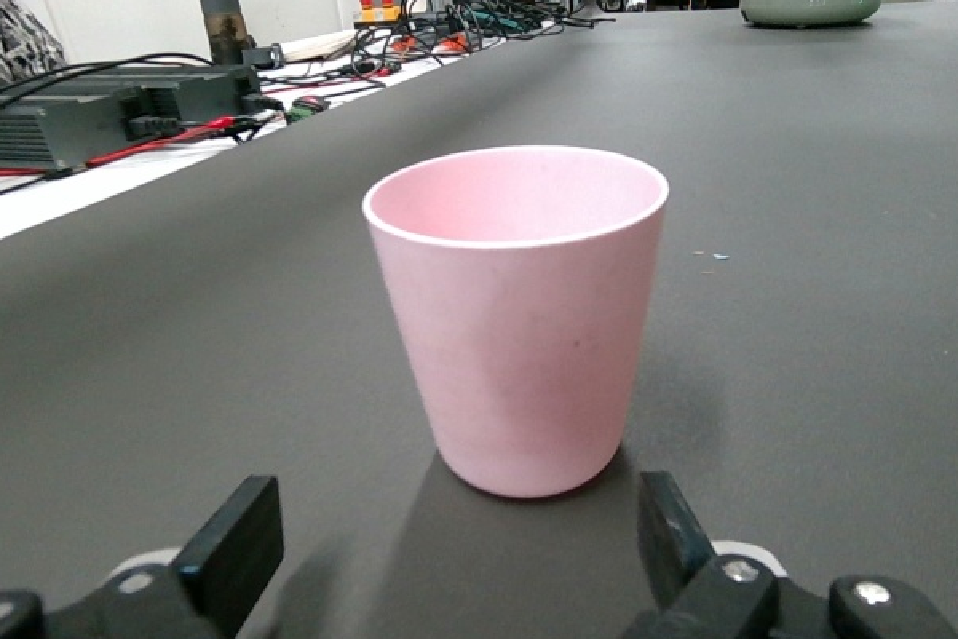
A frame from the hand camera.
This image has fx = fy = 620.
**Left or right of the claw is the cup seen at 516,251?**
Right

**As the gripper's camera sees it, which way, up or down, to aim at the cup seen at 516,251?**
Up

